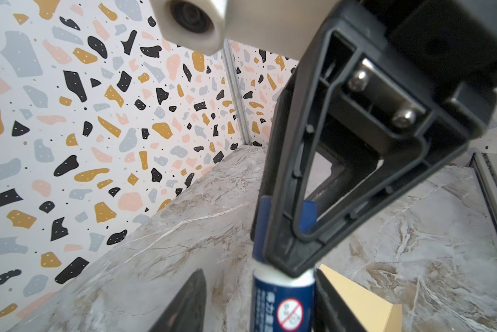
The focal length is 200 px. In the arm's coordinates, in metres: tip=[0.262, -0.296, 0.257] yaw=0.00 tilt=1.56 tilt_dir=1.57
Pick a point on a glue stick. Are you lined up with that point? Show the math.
Glue stick: at (281, 309)
Spot straight below the gripper: below the image
Error right in the image ≈ 0.011 m
Error up in the image ≈ -0.018 m, after correcting for the viewing angle (in raw pixels, the point is above the landing spot)
Image right, in the arm's axes = (cos(yaw), sin(yaw)) = (cos(0.00), sin(0.00)) = (1.000, 0.000)
Image up, in the arm's axes = (-sin(yaw), cos(yaw)) = (0.000, 1.000)
Move = error right × image right + error up × image up = 0.011 × (1.000, 0.000) + (-0.018) × (0.000, 1.000) = (0.011, -0.018) m
Target = tip + move = (0.262, -0.296) + (0.011, -0.018) = (0.273, -0.314) m
Length of the move = √(0.011² + (-0.018)²) = 0.021 m
Lined up (within 0.02 m)? 0.021 ≥ 0.02, so no
